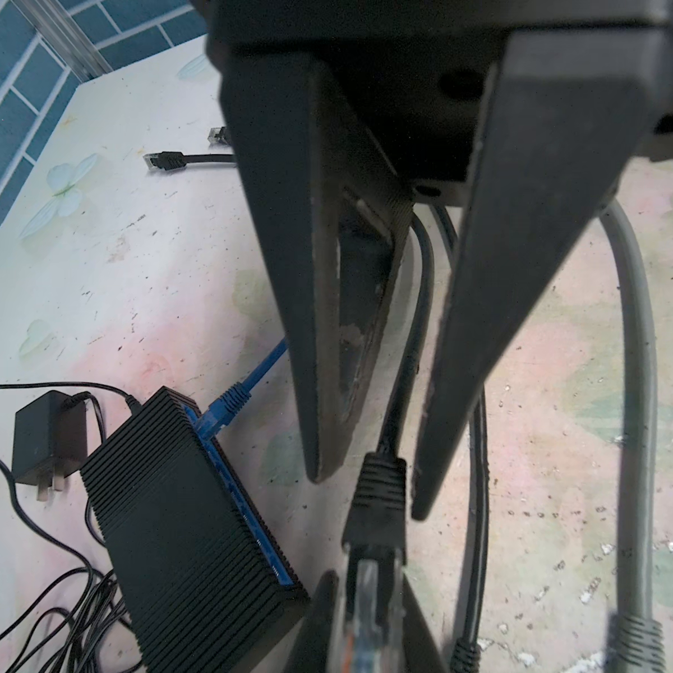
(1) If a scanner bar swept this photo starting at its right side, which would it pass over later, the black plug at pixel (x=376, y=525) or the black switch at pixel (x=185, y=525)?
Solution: the black switch
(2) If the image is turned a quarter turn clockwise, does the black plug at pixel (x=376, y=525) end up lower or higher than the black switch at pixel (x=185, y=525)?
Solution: lower
